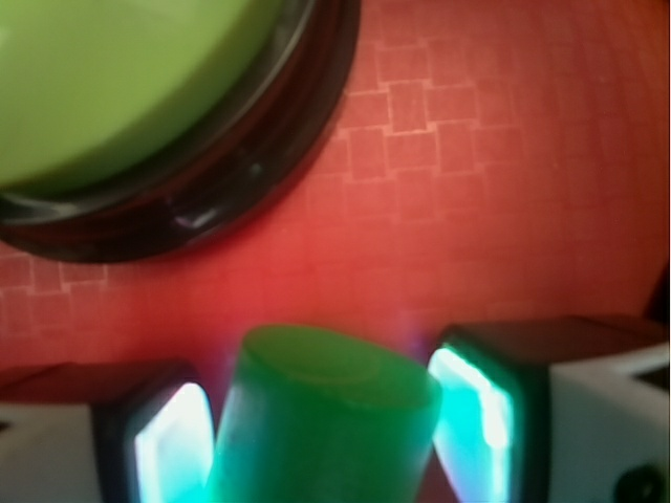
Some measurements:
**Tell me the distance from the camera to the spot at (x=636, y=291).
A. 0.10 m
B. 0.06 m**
B

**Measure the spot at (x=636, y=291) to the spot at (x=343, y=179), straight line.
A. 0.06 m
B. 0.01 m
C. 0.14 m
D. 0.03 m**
A

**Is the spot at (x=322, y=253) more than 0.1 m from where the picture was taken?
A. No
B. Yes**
A

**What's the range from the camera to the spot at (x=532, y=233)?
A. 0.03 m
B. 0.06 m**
B

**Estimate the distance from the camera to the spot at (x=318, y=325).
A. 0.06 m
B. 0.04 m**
A

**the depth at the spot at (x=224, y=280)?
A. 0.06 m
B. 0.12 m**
A

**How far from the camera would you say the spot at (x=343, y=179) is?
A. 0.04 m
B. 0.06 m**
B

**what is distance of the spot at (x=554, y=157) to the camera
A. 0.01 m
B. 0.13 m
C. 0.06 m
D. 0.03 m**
C

